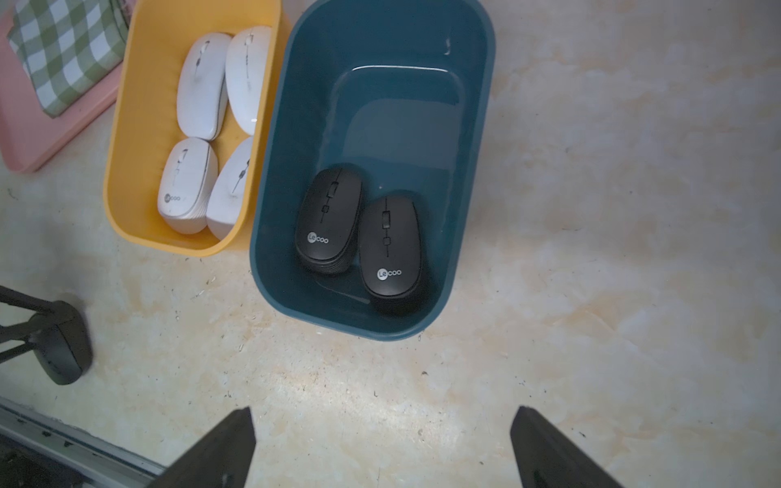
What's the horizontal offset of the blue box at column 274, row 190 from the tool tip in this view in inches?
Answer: 4 in left.
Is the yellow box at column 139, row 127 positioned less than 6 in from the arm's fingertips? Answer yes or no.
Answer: No.
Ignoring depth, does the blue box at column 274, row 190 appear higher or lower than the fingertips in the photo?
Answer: Higher.
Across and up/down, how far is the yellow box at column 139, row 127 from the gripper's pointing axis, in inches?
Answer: 10 in left and 3 in up.
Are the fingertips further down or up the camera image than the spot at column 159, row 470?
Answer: Up.
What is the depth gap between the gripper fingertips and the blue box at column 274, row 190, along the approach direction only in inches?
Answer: 6 in.
